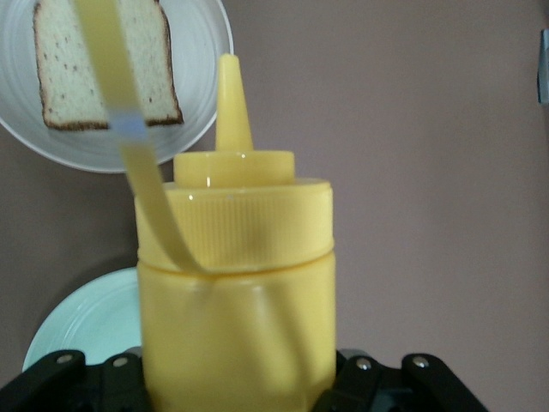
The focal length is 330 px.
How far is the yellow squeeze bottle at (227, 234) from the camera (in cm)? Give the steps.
Real size ≈ 5.1 cm
Edges: (139, 237), (331, 231)
Size in the image = √((331 - 139)² + (237 - 231)²) = 192 px
Depth = focal length · real size / size in the image = 330 · 5.1 / 192 = 8.8 cm
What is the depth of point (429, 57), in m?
0.351
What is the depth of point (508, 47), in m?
0.370
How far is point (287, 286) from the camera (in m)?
0.083
